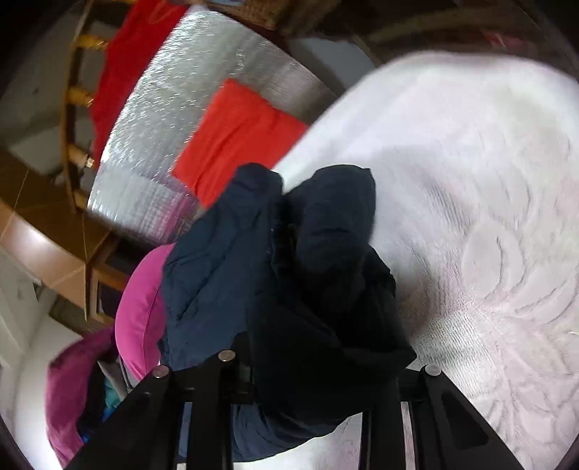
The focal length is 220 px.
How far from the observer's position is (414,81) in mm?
215

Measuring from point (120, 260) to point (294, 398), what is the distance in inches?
41.49

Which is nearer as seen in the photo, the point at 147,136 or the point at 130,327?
the point at 130,327

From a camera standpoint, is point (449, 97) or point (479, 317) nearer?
point (479, 317)

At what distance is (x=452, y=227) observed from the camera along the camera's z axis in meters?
0.126

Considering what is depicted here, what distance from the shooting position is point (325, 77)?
0.613 meters

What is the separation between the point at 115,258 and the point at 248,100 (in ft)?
2.763

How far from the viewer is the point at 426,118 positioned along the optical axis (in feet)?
0.589

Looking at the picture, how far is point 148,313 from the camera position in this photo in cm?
43.8

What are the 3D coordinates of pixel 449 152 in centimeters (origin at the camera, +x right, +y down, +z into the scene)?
(13.8, -9.0, 14.6)

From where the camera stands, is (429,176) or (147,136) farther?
(147,136)

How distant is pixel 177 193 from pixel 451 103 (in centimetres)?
89.9

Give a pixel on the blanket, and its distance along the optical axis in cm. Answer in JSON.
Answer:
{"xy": [470, 181], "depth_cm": 12.2}

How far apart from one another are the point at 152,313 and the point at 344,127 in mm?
569

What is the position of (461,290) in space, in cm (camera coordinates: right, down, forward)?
(10.3, 2.2, 10.7)

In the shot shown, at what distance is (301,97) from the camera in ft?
2.094

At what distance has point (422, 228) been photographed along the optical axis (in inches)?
5.78

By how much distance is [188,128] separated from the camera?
63.7 cm
